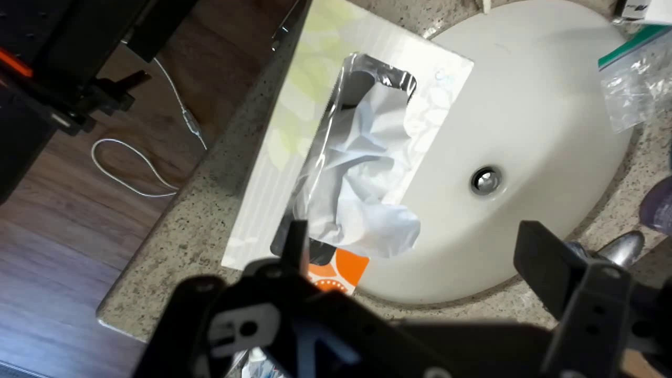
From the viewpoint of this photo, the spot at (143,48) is 105.6 centimetres away.
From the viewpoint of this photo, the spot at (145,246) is 44.1 centimetres away.
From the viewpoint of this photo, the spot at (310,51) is 24.7 centimetres away.
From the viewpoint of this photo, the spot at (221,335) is 10.6 centimetres away.
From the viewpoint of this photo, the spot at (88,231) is 134.6 centimetres away.
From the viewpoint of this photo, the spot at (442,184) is 60.1 centimetres away.
